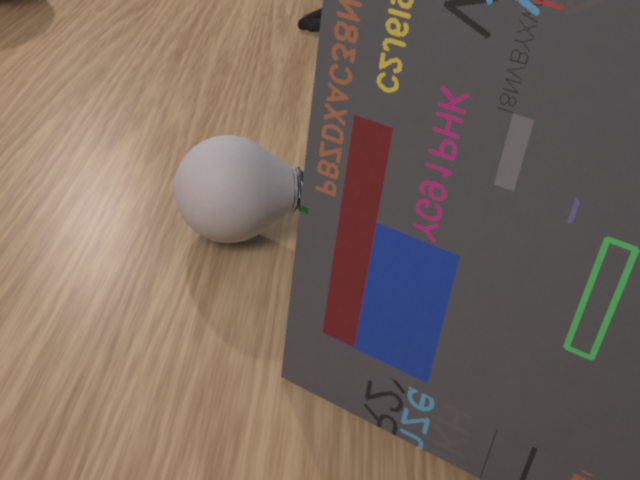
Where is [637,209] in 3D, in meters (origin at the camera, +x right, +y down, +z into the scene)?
(0.051, -0.005, 0.124)

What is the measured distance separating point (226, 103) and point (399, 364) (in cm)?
17.8

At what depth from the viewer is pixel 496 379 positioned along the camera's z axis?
6.03 inches

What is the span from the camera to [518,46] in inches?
4.80

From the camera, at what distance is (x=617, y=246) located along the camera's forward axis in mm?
128

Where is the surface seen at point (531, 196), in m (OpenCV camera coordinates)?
(0.036, -0.007, 0.132)

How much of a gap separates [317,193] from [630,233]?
60 mm

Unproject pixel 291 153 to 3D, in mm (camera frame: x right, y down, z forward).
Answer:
(-10, -32, 284)

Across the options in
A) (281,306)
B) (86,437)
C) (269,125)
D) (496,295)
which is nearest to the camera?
(496,295)

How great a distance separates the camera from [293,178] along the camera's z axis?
225 millimetres

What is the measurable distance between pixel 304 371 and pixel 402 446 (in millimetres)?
28

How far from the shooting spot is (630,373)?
0.137m

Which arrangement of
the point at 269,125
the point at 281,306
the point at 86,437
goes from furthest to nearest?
the point at 269,125 > the point at 281,306 > the point at 86,437

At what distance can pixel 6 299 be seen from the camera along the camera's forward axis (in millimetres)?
200

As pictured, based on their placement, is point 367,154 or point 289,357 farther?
point 289,357

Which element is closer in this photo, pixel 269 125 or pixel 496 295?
pixel 496 295

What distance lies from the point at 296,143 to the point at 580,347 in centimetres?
17.0

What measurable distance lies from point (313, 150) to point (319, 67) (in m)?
0.017

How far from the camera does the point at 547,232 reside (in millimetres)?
133

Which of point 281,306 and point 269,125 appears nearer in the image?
point 281,306

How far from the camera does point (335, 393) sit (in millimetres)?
179

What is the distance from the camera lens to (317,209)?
15.8 centimetres

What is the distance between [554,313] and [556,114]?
0.037 meters
